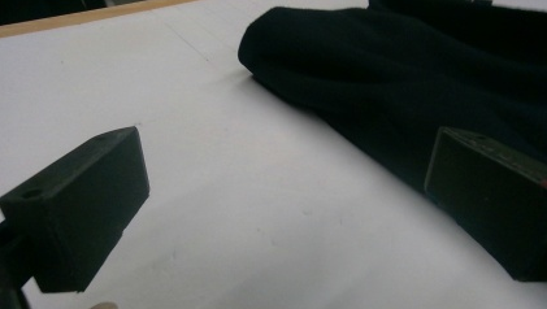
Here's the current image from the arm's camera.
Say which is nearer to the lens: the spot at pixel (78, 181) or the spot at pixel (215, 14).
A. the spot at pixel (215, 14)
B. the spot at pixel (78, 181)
B. the spot at pixel (78, 181)
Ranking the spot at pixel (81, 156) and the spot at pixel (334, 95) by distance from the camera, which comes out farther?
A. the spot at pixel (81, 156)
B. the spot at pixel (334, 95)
B. the spot at pixel (334, 95)
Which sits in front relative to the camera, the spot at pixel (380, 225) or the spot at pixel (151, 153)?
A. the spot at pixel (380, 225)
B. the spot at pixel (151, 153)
A. the spot at pixel (380, 225)
